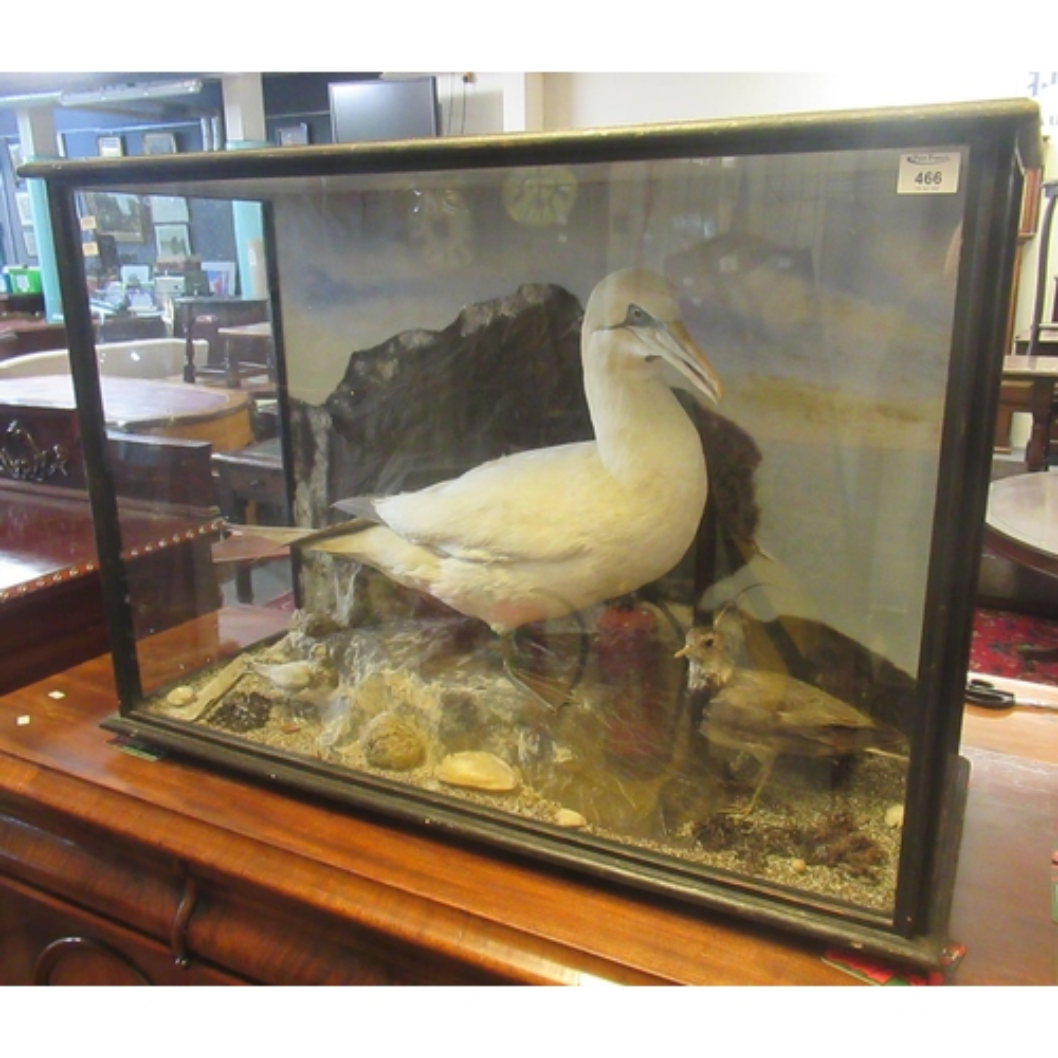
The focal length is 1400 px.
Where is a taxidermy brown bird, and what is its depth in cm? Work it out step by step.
Pixel: (773, 709)
Opposite edges: (678, 657), (898, 752)
Apparent size = sqrt((898 - 678)**2 + (752 - 657)**2) = 240 px
Real size ~ 22.1 cm
Depth = focal length * real size / apparent size = 1400 * 22.1 / 240 = 128.9 cm
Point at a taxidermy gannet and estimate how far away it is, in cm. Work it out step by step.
Pixel: (563, 487)
Opposite edges: (428, 593), (707, 365)
Apparent size = sqrt((707 - 428)**2 + (593 - 365)**2) = 360 px
Real size ~ 33.7 cm
Depth = focal length * real size / apparent size = 1400 * 33.7 / 360 = 131.1 cm
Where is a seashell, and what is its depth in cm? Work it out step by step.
Pixel: (477, 771)
Opposite edges: (439, 767), (517, 777)
Apparent size = sqrt((517 - 439)**2 + (777 - 767)**2) = 79 px
Real size ~ 7.8 cm
Depth = focal length * real size / apparent size = 1400 * 7.8 / 79 = 138.2 cm
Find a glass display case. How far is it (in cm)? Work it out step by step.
Pixel: (610, 491)
Opposite edges: (77, 365), (974, 585)
Apparent size = sqrt((974 - 77)**2 + (585 - 365)**2) = 924 px
Real size ~ 85.7 cm
Depth = focal length * real size / apparent size = 1400 * 85.7 / 924 = 129.8 cm
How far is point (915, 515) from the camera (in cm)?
119.6
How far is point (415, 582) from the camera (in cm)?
143.8
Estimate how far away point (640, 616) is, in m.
1.332
